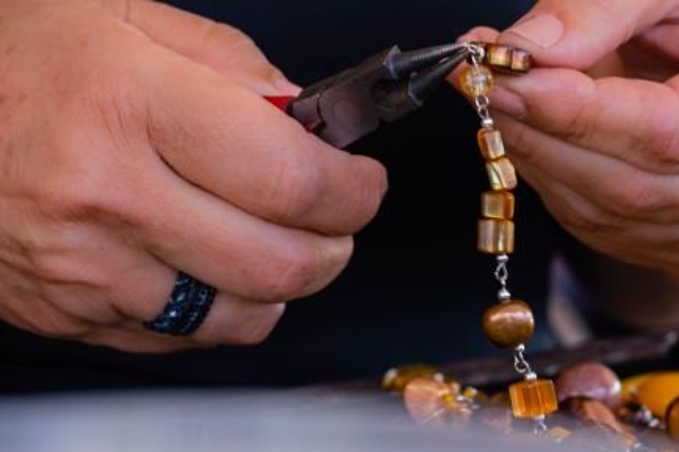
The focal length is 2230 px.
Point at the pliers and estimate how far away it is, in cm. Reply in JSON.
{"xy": [371, 93], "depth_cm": 51.9}
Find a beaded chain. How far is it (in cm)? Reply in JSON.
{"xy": [499, 230], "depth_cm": 54.6}
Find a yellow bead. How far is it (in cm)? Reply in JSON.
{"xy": [675, 388], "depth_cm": 56.0}
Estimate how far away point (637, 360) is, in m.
0.623
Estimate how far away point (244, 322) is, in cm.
59.6
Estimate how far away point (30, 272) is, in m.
0.582
